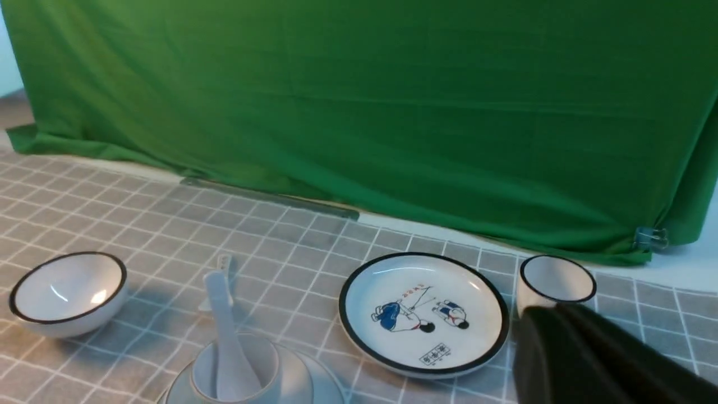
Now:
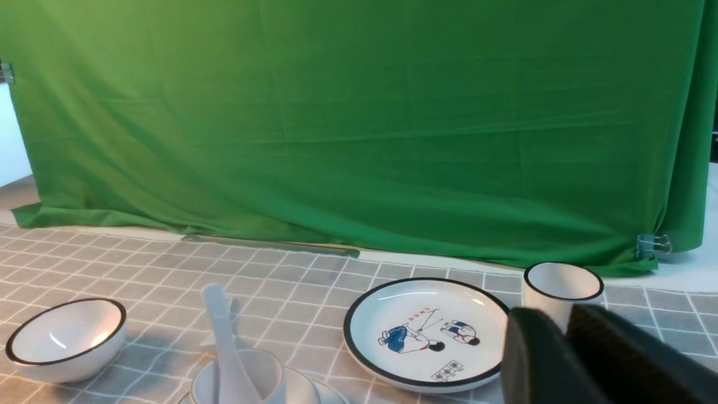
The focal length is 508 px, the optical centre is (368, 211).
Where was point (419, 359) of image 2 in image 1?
[409, 340]
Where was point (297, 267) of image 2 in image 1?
[296, 227]
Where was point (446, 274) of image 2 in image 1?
[443, 247]
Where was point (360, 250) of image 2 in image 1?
[359, 212]
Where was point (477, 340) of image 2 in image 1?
[466, 323]
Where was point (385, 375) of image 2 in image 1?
[375, 357]
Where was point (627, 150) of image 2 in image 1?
[642, 145]
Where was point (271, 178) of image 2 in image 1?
[275, 131]
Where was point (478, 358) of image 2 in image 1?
[466, 343]
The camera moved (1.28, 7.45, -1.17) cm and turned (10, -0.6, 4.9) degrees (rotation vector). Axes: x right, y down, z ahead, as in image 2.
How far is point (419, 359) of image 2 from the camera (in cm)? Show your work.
In image 1: (409, 340)
Lens distortion: small
With the camera's turn undone = (409, 340) rotated by (-10, 0.6, -4.9) degrees = (433, 435)
Parallax in y = 435 - 359 = 76 px
Pixels from centre = 435 - 211 = 224 px
Depth = (focal length × move down - pixels from centre × move ahead) / parallax = (508 × 7.45 - 224 × (-1.17)) / 76 = (3784.6 - (-262.08)) / 76 = 4046.68 / 76 = 53.2 cm
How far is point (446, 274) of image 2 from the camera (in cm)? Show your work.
In image 1: (443, 247)
Lens distortion: small
With the camera's turn undone = (443, 247) rotated by (-10, 0.6, -4.9) degrees = (457, 331)
Parallax in y = 331 - 274 = 57 px
Pixels from centre = 331 - 211 = 120 px
Depth = (focal length × move down - pixels from centre × move ahead) / parallax = (508 × 7.45 - 120 × (-1.17)) / 57 = (3784.6 - (-140.4)) / 57 = 3925 / 57 = 68.9 cm
